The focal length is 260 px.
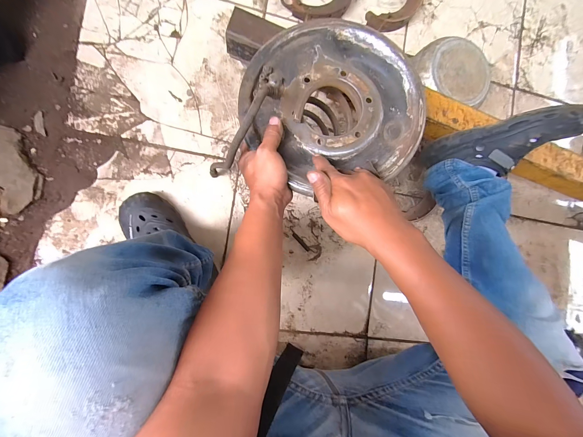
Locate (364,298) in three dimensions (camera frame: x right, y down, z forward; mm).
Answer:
(198, 216, 701)

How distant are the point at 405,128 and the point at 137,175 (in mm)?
578

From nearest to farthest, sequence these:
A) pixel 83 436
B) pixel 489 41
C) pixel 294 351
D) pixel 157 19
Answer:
pixel 83 436 < pixel 294 351 < pixel 157 19 < pixel 489 41

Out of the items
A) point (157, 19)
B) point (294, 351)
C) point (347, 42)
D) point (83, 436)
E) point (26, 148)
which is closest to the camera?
point (83, 436)

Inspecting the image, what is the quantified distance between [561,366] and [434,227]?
43.0cm

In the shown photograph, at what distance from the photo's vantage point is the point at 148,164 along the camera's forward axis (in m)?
0.61

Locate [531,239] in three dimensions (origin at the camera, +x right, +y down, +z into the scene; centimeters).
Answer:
(75.2, 6.7, 80.8)

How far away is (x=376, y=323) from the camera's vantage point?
27.63 inches

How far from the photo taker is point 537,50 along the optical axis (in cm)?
81.0

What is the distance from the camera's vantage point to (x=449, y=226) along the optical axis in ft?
1.76

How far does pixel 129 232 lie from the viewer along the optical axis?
1.807ft

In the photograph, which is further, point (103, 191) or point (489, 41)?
point (489, 41)

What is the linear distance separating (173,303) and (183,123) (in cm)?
52.4

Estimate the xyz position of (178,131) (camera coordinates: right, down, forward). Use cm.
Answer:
(-27.3, -21.1, 62.4)

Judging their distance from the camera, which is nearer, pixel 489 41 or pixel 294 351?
pixel 294 351

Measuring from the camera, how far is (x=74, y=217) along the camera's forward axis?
57.9 centimetres

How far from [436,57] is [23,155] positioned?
0.95 m

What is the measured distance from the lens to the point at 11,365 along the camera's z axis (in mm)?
147

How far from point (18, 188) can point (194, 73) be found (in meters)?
0.46

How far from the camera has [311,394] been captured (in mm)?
332

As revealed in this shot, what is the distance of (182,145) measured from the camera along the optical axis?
627 mm

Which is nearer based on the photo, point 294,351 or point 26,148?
point 294,351

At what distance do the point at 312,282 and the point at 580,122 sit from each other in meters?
0.60
